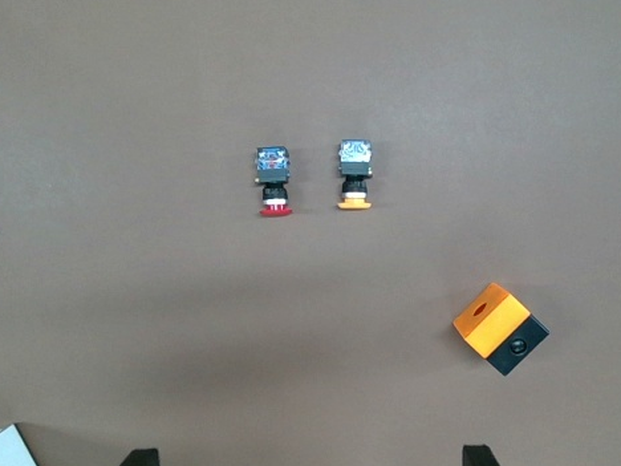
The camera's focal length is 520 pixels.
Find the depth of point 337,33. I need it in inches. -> 23.8 in
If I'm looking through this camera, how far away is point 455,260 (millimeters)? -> 617 mm
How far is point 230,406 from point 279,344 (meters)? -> 0.107 m
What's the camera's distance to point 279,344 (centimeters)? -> 64.6 cm
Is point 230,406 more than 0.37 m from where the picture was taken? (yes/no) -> Yes
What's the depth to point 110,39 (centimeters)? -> 62.9 cm
